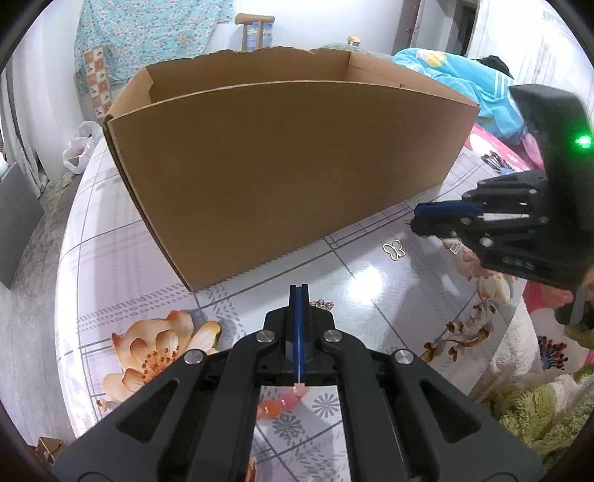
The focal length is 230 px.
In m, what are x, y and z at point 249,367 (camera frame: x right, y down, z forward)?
(-0.015, 0.040, 0.061)

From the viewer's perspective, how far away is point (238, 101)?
6.3 cm

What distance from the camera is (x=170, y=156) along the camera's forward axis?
2.53 inches

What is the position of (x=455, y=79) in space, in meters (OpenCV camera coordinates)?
(0.498, -0.503, 0.465)

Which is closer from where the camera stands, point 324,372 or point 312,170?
point 324,372

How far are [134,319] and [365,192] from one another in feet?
0.595

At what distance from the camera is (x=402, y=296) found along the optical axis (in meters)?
0.147

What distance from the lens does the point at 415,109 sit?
0.354ft

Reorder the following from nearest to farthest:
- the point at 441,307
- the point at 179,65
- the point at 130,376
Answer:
the point at 130,376 → the point at 441,307 → the point at 179,65

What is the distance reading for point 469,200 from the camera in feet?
0.471

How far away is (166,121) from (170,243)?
0.189ft

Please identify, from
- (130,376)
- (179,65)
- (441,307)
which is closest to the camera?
(130,376)

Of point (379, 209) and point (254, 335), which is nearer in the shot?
point (254, 335)

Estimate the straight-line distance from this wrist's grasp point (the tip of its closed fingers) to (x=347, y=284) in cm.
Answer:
3.8

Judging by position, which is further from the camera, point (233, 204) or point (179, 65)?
point (179, 65)

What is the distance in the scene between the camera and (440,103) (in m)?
0.113

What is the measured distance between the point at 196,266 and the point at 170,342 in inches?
2.05

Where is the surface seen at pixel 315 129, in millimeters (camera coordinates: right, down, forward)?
(7, -45, 88)

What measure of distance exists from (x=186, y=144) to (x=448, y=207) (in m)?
0.165

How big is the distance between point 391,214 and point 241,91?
0.570 ft

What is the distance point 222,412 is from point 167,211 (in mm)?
74

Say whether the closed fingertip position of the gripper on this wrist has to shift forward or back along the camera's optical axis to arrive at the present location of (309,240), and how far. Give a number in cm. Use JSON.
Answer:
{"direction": "forward", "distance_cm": 3.2}

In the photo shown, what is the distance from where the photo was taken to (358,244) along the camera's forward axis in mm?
173

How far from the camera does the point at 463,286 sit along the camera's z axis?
15.5cm

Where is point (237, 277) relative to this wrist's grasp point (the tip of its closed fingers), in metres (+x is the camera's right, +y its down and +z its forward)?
(-0.041, -0.008, 0.015)

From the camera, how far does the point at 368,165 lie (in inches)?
5.10

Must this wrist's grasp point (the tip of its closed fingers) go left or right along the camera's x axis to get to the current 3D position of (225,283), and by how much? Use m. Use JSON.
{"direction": "left", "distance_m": 0.048}
